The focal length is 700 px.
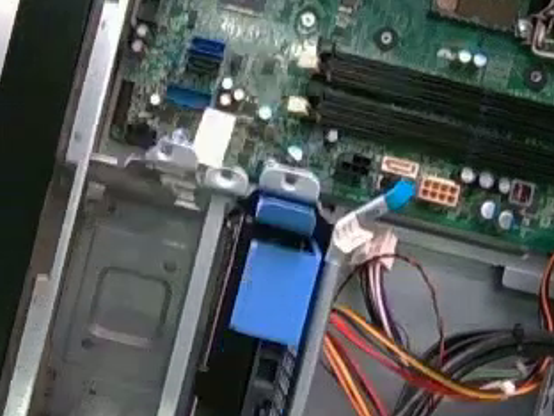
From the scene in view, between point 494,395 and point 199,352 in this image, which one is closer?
point 199,352

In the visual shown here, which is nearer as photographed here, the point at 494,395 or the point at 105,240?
the point at 494,395

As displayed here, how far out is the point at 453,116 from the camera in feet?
1.147

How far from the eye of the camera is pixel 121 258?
34.8 centimetres

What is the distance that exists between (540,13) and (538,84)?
3.3 cm

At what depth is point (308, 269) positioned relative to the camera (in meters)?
0.202

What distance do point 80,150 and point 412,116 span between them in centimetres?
20.0

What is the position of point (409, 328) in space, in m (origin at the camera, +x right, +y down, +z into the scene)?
(0.066, 0.061, 0.360)

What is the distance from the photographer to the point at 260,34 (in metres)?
0.346

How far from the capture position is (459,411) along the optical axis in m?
0.364

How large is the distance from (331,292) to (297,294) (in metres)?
0.015

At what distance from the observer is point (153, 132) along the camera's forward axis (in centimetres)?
33.5

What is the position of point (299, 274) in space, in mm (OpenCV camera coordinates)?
(6, 19, 202)

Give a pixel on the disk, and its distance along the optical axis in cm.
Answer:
[253,406], 20.3 cm

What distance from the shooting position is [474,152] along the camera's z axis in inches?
13.73

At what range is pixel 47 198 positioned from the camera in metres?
0.183

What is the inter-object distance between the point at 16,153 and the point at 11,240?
23mm

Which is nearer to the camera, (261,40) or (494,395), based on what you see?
(494,395)
